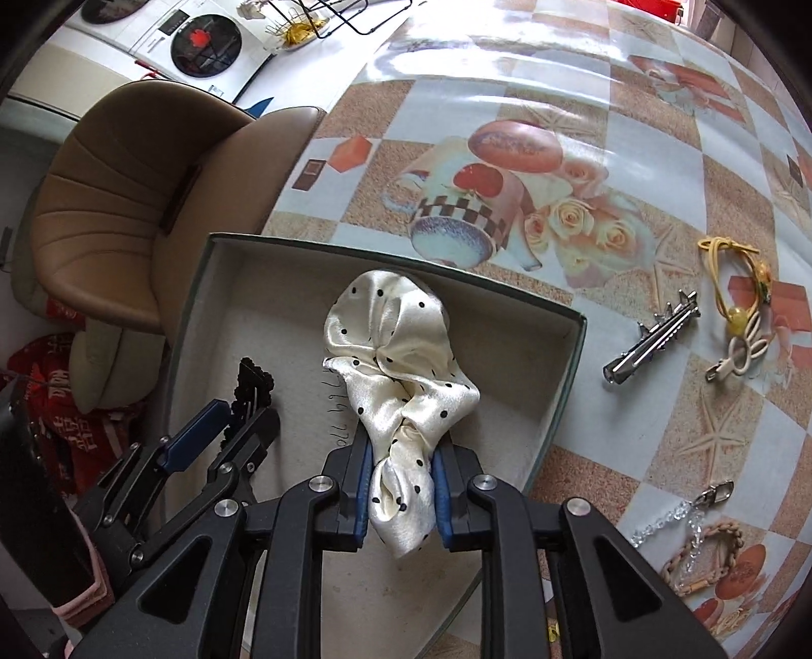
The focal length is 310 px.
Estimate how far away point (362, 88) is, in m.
0.180
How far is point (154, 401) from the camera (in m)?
1.189
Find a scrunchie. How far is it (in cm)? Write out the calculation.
Pixel: (387, 326)
Edge pixels: (361, 421), (476, 387)
Size in pixels = sqrt((476 - 361)**2 + (421 - 387)**2) = 120 px
True size ~ 4.2 cm
Depth = focal length * true size / size in pixels = 310 * 4.2 / 120 = 10.8 cm
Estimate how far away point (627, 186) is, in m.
0.111
